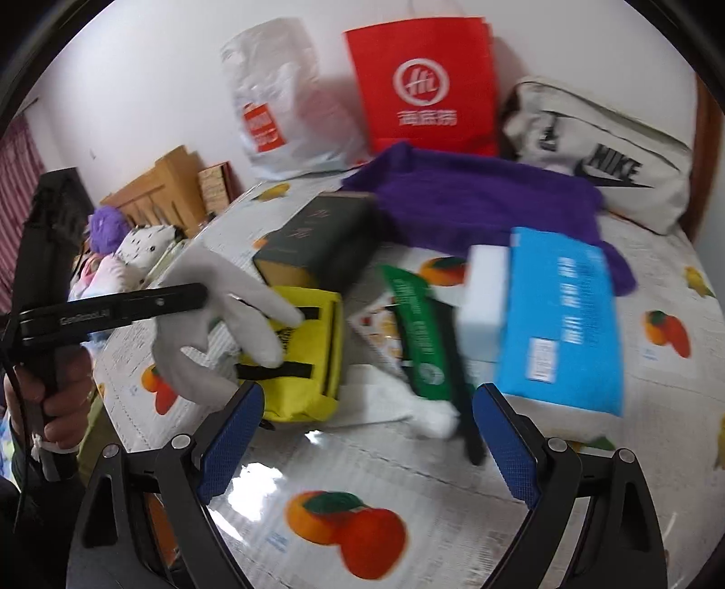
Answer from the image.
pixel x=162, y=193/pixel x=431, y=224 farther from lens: pixel x=162, y=193
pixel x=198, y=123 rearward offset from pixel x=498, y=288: 46 cm
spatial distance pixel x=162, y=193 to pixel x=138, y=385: 100 cm
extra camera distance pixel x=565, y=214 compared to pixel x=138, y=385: 5 cm
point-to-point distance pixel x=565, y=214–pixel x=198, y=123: 102 cm
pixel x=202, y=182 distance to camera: 79 cm
